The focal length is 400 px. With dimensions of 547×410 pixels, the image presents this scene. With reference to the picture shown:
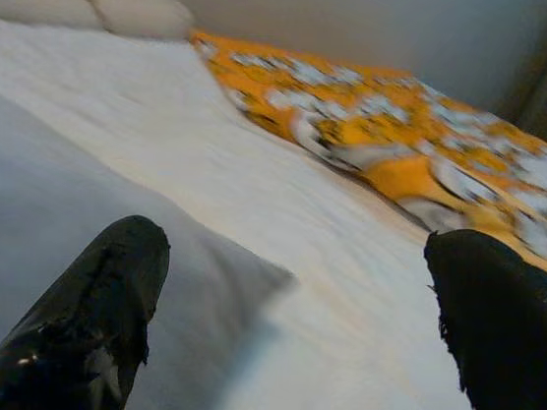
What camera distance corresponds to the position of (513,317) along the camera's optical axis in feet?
0.233

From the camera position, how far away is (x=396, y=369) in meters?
0.360

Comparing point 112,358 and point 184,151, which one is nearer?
point 112,358

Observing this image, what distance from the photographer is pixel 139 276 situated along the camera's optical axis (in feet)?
0.263

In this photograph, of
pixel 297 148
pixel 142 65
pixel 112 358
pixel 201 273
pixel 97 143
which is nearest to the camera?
pixel 112 358

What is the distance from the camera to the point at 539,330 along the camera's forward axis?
6.5 centimetres

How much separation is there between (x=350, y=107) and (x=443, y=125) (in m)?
0.263

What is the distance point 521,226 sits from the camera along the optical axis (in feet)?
1.780

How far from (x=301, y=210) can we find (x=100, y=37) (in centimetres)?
73.8

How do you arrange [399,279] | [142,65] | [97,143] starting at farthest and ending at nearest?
[142,65] > [97,143] > [399,279]

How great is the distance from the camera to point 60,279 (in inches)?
2.77

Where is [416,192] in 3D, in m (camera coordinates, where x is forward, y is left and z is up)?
(0.555, -0.198, 0.017)

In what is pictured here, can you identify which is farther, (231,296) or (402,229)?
(402,229)

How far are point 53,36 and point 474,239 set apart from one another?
40.32 inches

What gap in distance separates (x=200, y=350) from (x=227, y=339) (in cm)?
2.2

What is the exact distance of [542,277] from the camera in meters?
0.073

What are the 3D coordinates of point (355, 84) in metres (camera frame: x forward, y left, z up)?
(1.135, -0.232, 0.343)

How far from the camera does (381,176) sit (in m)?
0.599

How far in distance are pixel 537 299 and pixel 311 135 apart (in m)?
0.619

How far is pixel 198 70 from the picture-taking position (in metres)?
0.922

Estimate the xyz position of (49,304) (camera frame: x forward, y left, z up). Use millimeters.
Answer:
(63, 36, -16)

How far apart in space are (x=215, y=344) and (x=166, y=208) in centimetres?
9.0

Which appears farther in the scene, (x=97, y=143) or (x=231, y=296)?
(x=97, y=143)
